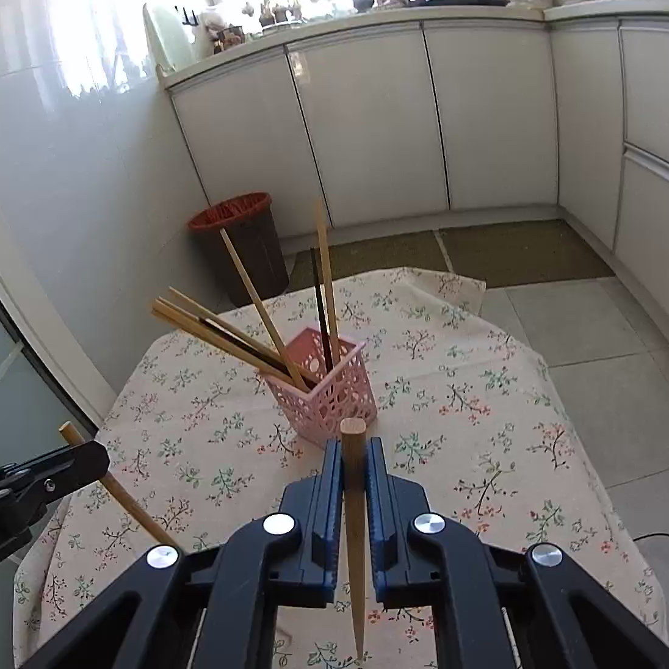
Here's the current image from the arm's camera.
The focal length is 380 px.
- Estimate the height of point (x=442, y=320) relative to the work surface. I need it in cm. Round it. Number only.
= 0
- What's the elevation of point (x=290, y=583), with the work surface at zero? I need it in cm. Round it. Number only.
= 25
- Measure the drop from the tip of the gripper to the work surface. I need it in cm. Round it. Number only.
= 21
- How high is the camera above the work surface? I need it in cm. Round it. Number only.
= 32
